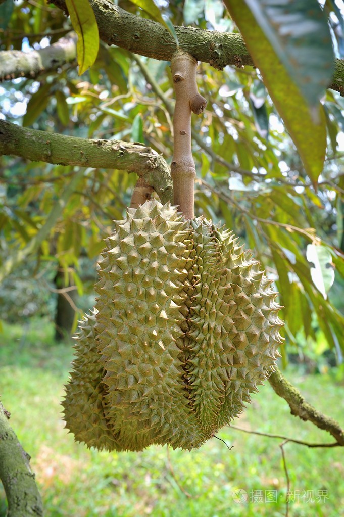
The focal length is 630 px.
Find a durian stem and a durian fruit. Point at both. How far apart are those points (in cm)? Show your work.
Durian stem: at (183, 130), depth ≈ 66.6 cm
Durian fruit: at (171, 318), depth ≈ 63.2 cm
Gap across the image ≈ 19.6 cm
Depth gap = 66.6 - 63.2 = 3.4 cm
Straight-line distance = √(gap across the image² + depth gap²) = √(19.6² + 3.4²) = 19.9 cm
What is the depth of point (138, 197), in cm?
68.2
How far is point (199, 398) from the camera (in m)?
0.637
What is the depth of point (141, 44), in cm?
65.3
